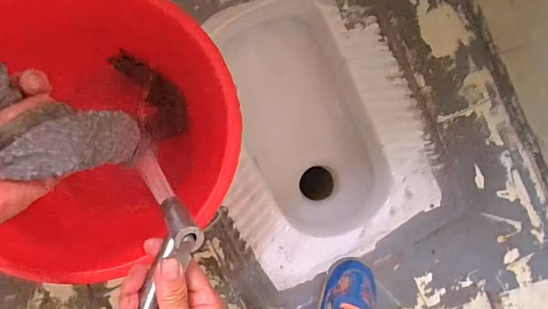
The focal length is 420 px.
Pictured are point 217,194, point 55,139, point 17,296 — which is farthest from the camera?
point 17,296

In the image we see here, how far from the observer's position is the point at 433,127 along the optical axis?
0.757 meters

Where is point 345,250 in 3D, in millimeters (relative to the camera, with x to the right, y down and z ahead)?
(127, 169, 737)

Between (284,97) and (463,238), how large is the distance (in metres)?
0.428

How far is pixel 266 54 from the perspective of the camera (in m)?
0.781

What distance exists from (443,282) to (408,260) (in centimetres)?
7.7

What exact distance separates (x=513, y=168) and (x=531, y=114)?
0.339 ft

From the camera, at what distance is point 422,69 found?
2.464 feet

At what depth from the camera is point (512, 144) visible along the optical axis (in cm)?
75.4

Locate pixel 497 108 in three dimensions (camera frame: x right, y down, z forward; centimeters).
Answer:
(41.0, -8.4, 75.9)

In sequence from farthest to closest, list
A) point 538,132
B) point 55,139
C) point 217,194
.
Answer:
point 538,132 → point 217,194 → point 55,139

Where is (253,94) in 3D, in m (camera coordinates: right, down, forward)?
(-0.038, -0.115, 0.811)

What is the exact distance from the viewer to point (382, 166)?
765mm

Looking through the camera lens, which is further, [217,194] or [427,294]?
[427,294]

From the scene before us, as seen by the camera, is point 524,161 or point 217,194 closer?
point 217,194

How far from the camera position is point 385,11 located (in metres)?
0.737

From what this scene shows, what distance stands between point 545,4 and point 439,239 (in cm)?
41.4

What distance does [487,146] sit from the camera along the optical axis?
0.755m

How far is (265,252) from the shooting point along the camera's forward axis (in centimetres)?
73.0

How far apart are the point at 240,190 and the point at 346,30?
333 mm

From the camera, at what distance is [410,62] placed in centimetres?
74.9

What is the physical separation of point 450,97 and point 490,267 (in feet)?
1.063

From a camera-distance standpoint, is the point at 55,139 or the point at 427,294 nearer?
the point at 55,139
